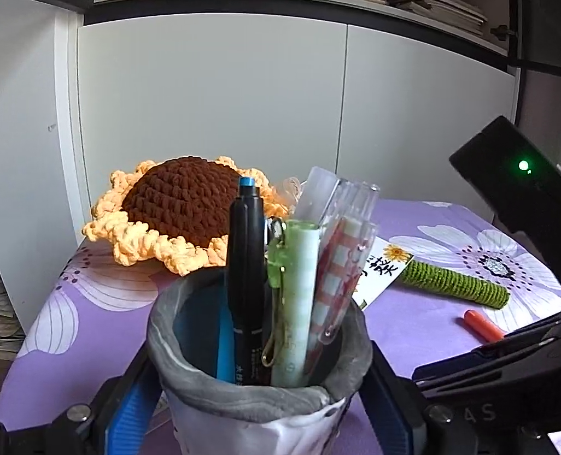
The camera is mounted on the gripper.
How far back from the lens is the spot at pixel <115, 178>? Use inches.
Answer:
13.3
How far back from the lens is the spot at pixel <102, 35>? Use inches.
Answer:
18.8
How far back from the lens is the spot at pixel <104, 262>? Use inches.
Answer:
11.5
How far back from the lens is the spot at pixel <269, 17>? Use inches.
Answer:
21.0
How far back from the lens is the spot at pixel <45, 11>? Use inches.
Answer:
14.8
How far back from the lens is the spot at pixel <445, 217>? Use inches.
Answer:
18.7
